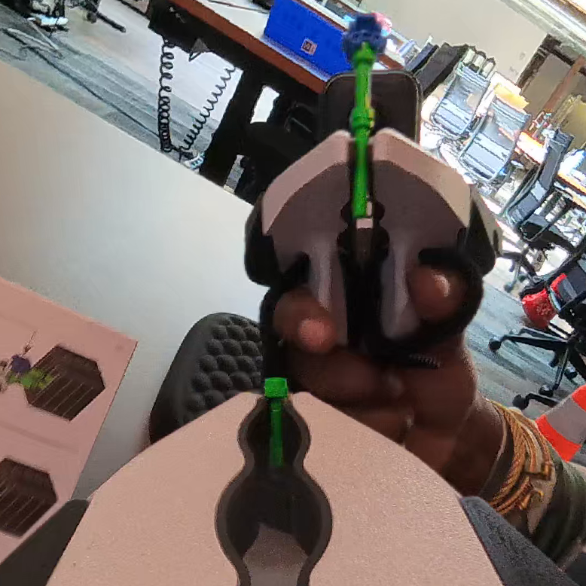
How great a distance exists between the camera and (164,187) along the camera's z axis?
64.6 centimetres

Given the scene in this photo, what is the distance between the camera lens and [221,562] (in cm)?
7.6

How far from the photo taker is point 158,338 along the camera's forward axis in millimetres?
394

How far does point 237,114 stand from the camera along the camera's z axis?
1876 mm

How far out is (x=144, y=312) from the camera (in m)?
0.416

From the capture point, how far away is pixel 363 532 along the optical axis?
82 mm

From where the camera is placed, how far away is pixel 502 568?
76 mm

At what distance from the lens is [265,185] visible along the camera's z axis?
7.319ft
